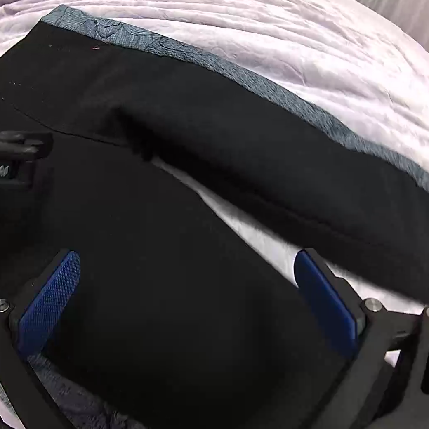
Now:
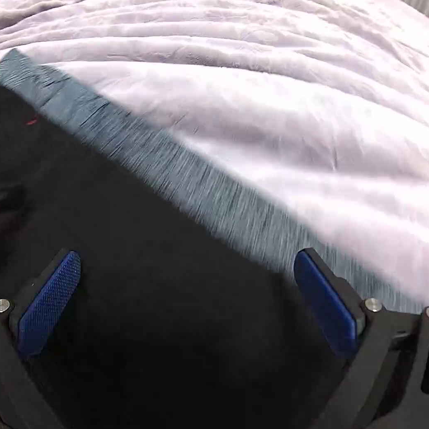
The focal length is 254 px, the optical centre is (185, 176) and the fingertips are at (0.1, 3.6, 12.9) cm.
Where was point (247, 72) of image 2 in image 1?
[244, 32]
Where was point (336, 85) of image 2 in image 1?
[300, 42]
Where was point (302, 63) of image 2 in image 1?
[277, 31]
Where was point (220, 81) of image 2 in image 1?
[231, 34]
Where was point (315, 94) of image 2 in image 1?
[287, 45]
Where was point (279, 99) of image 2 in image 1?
[266, 44]
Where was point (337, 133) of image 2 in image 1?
[303, 62]
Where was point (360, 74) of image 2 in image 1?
[316, 40]
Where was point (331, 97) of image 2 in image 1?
[298, 47]
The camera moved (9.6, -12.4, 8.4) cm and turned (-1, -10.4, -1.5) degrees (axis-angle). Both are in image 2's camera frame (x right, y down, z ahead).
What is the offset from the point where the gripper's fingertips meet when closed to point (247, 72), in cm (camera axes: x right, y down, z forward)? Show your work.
In image 1: (244, 32)
Lens distortion: too large to triangulate
Depth by eye ≈ 21.9 cm
Right of the camera ≈ 5.8 cm
Down from the camera ≈ -9.8 cm
From the fingertips = (right, down, depth) - fingertips = (5.8, -9.8, 21.9) - (0.1, 3.6, 12.9) = (5.7, -13.4, 9.0) cm
Would closing now pinch that exact spot? no
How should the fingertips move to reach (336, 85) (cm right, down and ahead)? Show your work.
In image 1: (300, 42)
Lens distortion: too large to triangulate
Depth by eye ≈ 20.4 cm
Right of the camera ≈ 14.7 cm
Down from the camera ≈ -8.9 cm
From the fingertips = (right, down, depth) - fingertips = (14.7, -8.9, 20.4) - (0.1, 3.6, 12.9) = (14.6, -12.5, 7.5) cm
Would closing now pinch that exact spot? no
